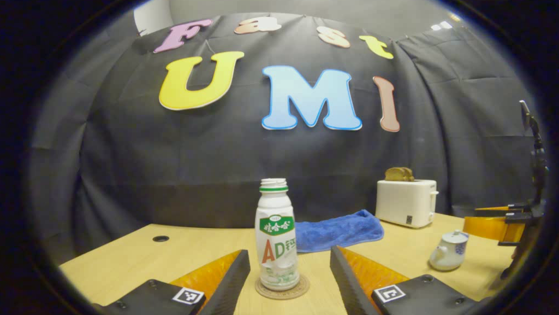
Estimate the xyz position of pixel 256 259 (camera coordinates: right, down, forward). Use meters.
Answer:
(-0.060, 0.273, 0.354)

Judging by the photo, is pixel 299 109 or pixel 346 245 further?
pixel 299 109

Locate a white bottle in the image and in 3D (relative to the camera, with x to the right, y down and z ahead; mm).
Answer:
(276, 235), at (-5, 120, 219)

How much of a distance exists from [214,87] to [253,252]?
648 mm

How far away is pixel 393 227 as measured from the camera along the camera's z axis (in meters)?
0.483

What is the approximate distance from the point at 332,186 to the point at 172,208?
0.627 m

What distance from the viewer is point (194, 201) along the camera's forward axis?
0.576 meters

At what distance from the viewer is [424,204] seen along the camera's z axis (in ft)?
1.346

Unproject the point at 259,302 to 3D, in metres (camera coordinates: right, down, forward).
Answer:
(-0.038, 0.260, 0.187)

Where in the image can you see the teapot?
[448, 251]

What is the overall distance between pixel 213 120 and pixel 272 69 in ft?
1.086

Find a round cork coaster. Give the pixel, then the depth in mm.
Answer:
(283, 290), 217 mm

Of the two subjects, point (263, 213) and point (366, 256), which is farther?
point (366, 256)

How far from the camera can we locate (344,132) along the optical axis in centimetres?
65.1

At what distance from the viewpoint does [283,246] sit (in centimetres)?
22.0

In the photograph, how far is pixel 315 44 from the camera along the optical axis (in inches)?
27.27

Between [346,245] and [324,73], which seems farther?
[324,73]

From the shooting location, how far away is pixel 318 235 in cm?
41.9

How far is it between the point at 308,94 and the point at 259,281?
0.684 m

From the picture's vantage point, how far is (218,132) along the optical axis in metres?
0.597
